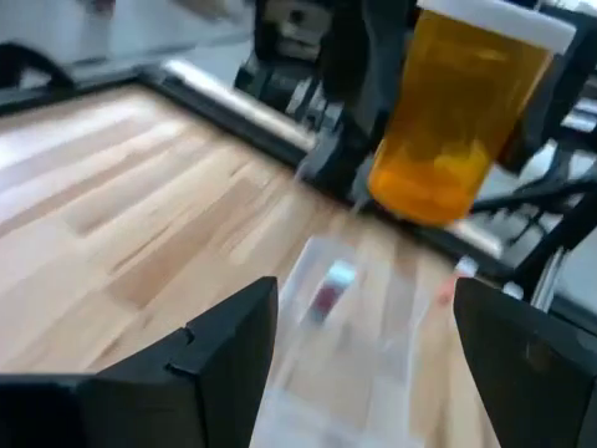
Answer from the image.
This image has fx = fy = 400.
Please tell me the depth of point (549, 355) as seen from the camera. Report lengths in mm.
63 millimetres

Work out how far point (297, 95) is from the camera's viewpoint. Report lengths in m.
2.59 metres

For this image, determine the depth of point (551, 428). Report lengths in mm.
63 millimetres

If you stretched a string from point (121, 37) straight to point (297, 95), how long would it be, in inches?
58 inches

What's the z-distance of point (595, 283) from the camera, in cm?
295 centimetres

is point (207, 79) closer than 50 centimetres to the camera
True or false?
false

